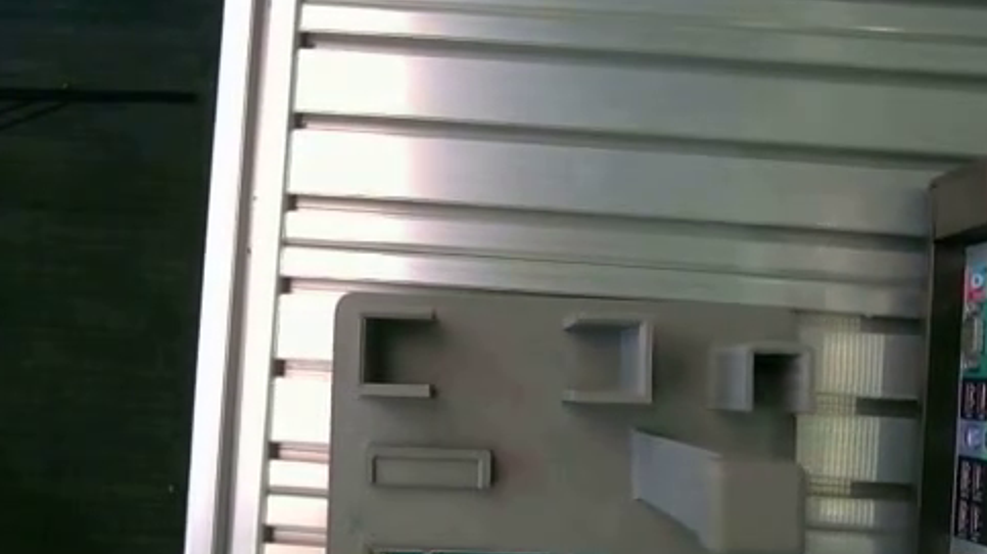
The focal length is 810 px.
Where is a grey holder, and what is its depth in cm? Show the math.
Location: (742, 505)
Edge pixels: (706, 545), (724, 457)
Apparent size = sqrt((724 - 706)^2 + (545 - 457)^2) = 90 px
Real size: about 2.7 cm
Depth = focal length * real size / apparent size = 810 * 2.7 / 90 = 24.3 cm
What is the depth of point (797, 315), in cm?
38.5
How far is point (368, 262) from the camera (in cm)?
39.0
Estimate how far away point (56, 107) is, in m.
1.214
